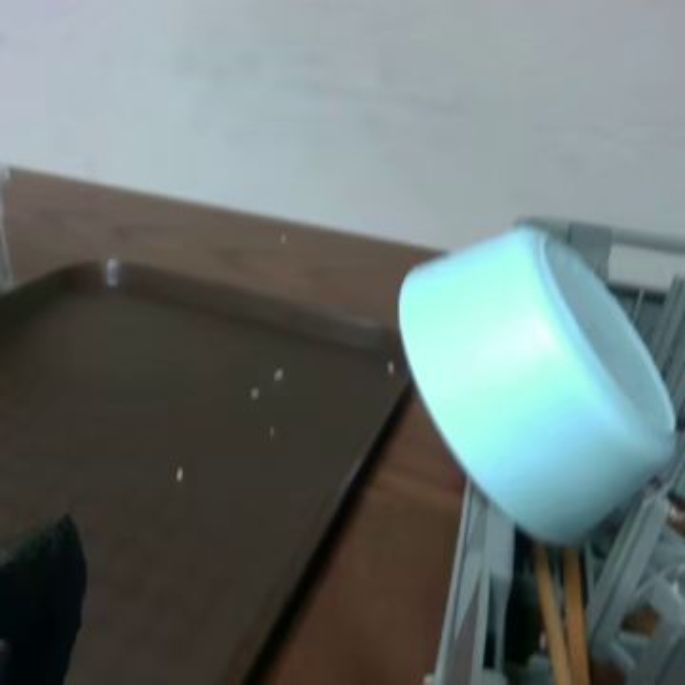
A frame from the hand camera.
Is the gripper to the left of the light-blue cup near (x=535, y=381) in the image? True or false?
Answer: true
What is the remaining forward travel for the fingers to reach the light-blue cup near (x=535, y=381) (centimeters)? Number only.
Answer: 9.4
